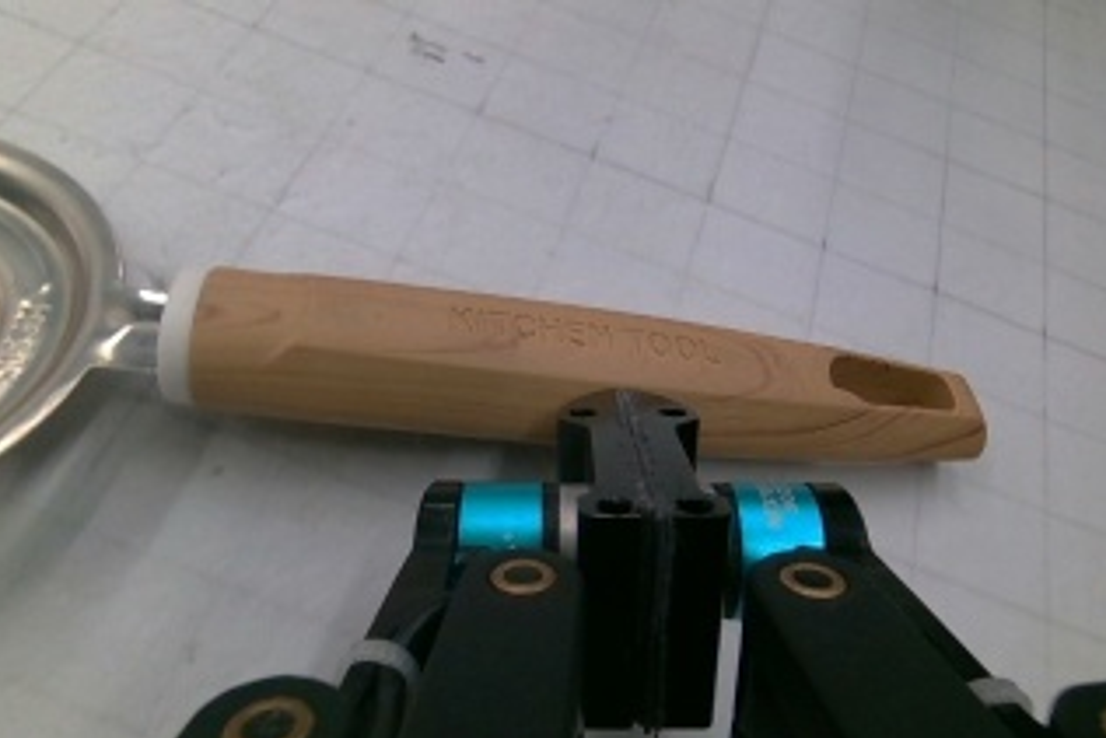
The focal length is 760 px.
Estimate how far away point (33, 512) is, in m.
0.101
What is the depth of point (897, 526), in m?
0.124
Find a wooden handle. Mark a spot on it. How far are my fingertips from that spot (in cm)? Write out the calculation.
Where the fingertips would meet: at (610, 469), depth: about 11.4 cm
Wooden handle: at (341, 351), depth: about 9.9 cm
Forward = object depth - fingertip depth = 9.9 - 11.4 = -1.5 cm
Right of the fingertips: about -3.6 cm
Down from the fingertips: about -1.6 cm
Distance = sqrt(forward^2 + right^2 + down^2) = sqrt((-1.5)^2 + (-3.6)^2 + (-1.6)^2) = 4.2 cm
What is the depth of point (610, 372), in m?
0.095
